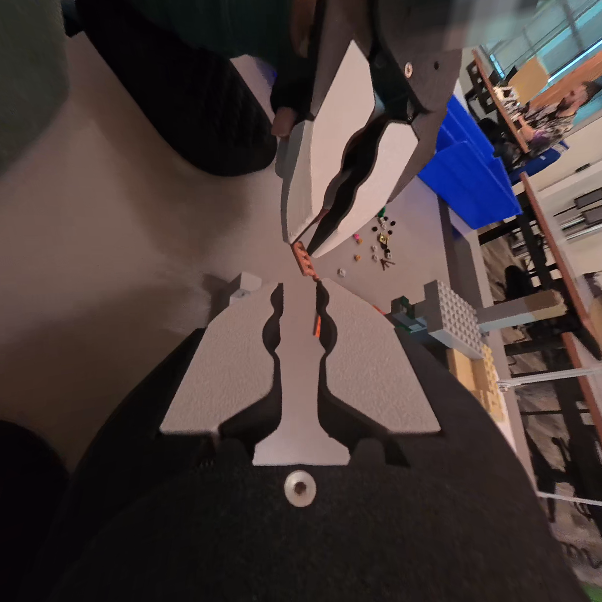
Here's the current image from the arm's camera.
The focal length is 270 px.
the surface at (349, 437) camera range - 71 mm
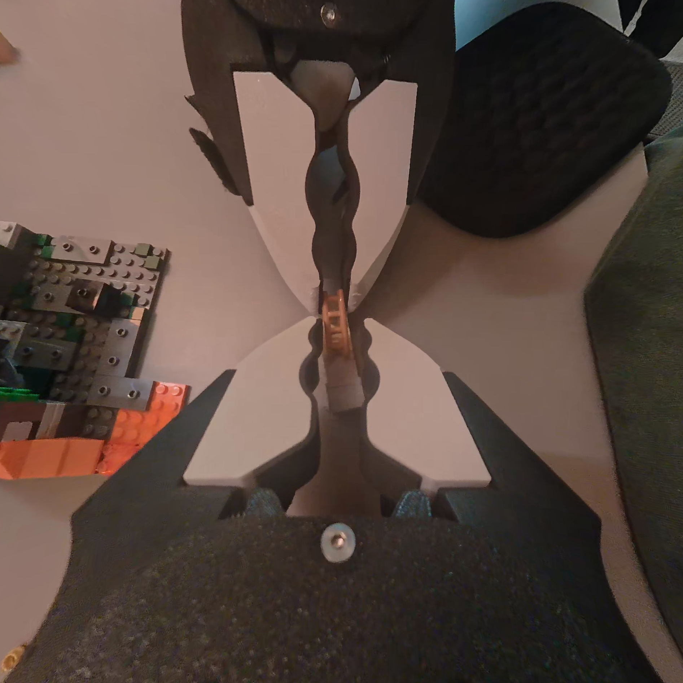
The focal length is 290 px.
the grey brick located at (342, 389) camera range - 131 mm
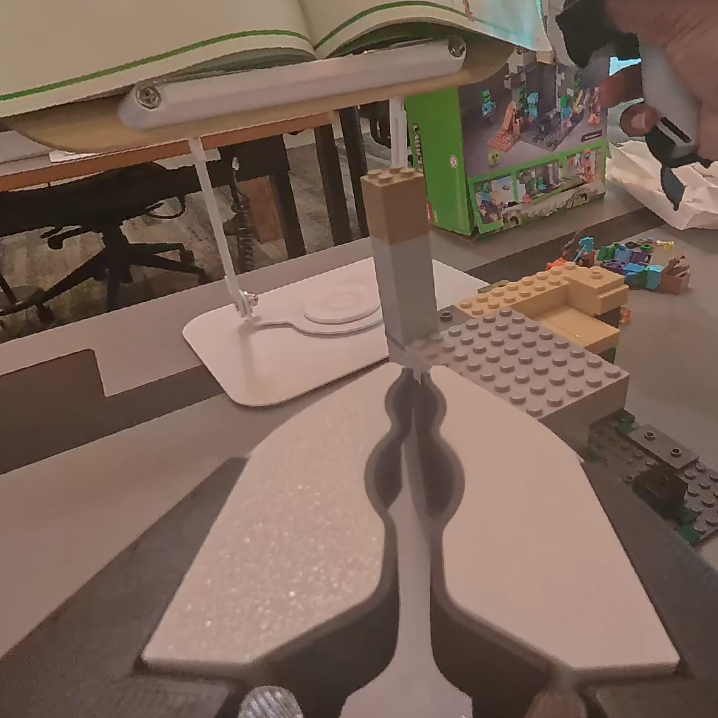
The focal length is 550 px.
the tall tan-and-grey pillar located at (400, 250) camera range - 191 mm
